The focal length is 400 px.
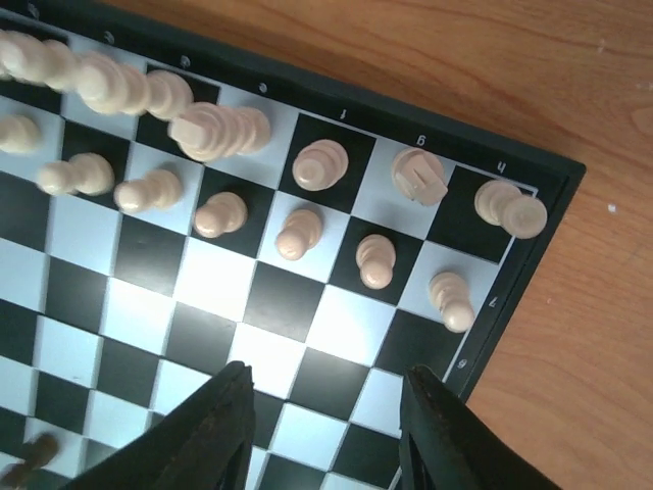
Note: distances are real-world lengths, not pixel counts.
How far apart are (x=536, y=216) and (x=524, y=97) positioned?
0.062 meters

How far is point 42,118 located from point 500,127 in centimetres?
19.0

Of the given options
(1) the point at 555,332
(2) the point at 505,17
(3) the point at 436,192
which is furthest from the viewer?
(1) the point at 555,332

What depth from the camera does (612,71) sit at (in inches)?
5.98

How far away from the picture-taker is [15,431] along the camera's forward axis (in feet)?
0.709

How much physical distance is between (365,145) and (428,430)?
107 mm

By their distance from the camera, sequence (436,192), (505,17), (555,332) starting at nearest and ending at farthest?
1. (436,192)
2. (505,17)
3. (555,332)

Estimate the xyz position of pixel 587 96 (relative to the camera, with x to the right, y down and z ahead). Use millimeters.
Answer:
(102, -58, 155)

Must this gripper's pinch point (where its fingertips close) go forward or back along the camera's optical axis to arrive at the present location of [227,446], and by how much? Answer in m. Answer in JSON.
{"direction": "back", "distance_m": 0.017}

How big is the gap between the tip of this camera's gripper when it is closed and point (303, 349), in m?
0.088

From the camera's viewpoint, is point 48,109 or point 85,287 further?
point 85,287

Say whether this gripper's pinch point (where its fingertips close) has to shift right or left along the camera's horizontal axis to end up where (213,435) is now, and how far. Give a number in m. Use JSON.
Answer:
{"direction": "left", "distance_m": 0.021}

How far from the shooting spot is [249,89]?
153 millimetres

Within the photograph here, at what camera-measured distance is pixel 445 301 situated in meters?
0.147

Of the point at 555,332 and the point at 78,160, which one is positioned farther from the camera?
the point at 555,332

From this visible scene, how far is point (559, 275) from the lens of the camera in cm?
17.6

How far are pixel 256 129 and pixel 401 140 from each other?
54 millimetres

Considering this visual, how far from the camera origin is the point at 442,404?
71 millimetres

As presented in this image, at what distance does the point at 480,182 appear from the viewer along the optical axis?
153 mm

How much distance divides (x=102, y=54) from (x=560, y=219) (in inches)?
7.51

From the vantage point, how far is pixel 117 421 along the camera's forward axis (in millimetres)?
206

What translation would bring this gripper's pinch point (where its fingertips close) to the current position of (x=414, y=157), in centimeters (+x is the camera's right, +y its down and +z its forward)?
(2.6, -6.0, 2.6)

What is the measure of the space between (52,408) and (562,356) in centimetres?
25.9

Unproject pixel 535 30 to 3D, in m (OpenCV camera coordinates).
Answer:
(0.080, -0.082, 0.151)

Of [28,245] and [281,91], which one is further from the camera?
[28,245]

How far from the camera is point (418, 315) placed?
0.561 ft

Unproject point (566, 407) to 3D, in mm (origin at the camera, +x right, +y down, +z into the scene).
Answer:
(117, 80, 193)
